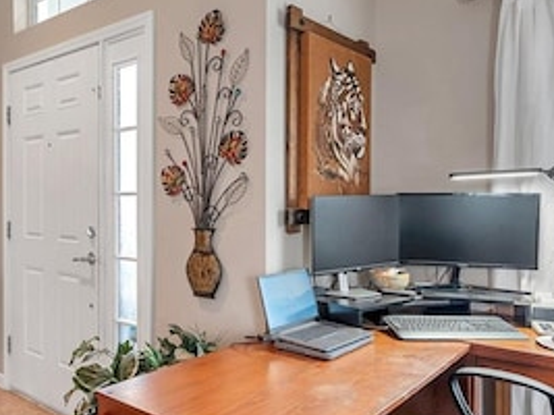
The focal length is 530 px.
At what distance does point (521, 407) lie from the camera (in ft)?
8.67

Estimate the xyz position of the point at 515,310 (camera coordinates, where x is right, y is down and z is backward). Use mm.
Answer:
(891, 403, -2372)

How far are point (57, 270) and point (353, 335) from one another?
180 centimetres

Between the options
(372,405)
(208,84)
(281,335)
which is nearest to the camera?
(372,405)

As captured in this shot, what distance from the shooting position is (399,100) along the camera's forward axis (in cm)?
296

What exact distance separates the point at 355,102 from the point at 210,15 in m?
0.85

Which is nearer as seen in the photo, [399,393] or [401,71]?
[399,393]

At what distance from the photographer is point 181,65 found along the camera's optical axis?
2.37 metres

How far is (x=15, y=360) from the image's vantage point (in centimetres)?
314

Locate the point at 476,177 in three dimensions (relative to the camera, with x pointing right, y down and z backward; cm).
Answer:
(77, -12, -241)

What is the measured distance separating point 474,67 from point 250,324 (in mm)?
1645

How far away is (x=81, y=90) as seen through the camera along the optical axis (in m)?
2.76

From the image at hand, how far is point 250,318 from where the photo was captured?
2.18 m

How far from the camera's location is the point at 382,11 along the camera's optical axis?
3.02m

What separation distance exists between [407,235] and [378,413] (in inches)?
49.3

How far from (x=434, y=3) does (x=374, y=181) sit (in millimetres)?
929

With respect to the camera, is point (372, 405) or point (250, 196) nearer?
point (372, 405)

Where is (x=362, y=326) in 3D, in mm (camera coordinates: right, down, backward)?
(298, 463, -2200)

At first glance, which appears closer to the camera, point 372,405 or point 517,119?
point 372,405

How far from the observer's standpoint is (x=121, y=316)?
265 centimetres

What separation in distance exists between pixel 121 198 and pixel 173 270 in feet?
1.74

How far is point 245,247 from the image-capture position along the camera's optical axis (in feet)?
7.16

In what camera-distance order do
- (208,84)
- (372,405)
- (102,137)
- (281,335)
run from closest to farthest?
(372,405), (281,335), (208,84), (102,137)
